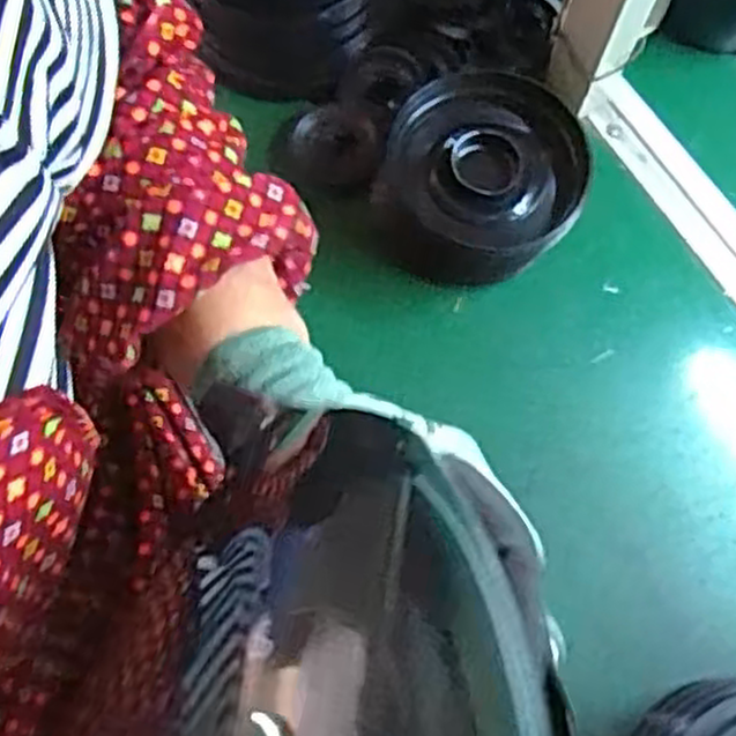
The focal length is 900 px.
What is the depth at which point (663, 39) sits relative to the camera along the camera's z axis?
65.2 centimetres

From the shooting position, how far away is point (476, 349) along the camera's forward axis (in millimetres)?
588

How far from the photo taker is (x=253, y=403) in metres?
0.340

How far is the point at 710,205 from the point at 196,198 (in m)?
0.396

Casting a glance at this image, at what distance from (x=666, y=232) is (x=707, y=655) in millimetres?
262

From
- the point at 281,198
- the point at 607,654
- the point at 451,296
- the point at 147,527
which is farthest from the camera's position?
the point at 451,296

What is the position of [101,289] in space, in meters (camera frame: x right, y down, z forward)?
(-0.112, -0.034, 0.376)

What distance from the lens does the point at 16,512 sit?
29.6cm

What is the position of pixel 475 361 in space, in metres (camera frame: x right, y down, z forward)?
(0.069, -0.006, 0.587)

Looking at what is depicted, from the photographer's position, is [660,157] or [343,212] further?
[660,157]

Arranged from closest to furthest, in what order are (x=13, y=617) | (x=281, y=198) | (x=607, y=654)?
(x=13, y=617) → (x=281, y=198) → (x=607, y=654)

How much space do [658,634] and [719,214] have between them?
0.275 meters

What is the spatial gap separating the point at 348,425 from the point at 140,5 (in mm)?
215

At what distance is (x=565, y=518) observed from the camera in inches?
22.11

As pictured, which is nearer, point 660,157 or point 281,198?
point 281,198

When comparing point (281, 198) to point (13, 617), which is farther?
point (281, 198)

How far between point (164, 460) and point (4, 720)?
13.6 cm

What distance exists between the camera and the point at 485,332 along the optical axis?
590 mm

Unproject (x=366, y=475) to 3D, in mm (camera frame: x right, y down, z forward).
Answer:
(0, 37, 331)

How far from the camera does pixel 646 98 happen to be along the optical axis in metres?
0.631

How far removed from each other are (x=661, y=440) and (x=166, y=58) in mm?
375

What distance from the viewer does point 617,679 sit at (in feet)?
1.744

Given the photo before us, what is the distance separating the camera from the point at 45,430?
299 mm
